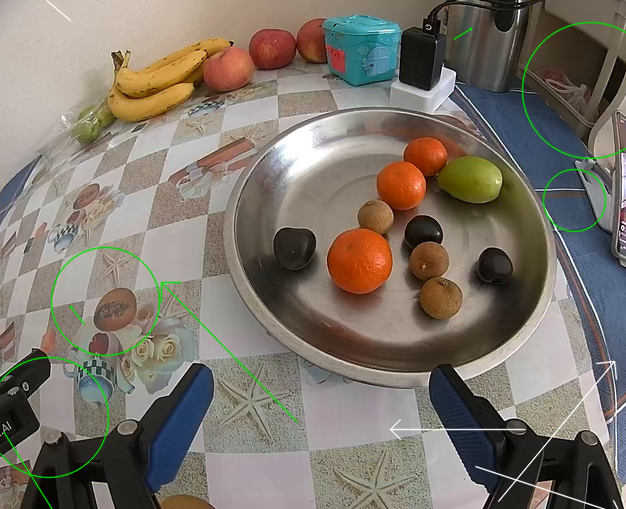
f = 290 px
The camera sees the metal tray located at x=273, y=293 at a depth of 17 cm.
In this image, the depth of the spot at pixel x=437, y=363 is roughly 14 cm.
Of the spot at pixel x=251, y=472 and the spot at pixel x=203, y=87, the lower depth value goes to the spot at pixel x=251, y=472.
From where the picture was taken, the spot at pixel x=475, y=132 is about 27 cm away.
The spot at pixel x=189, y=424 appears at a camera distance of 8 cm.
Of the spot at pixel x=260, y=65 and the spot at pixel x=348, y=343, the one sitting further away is the spot at pixel x=260, y=65.
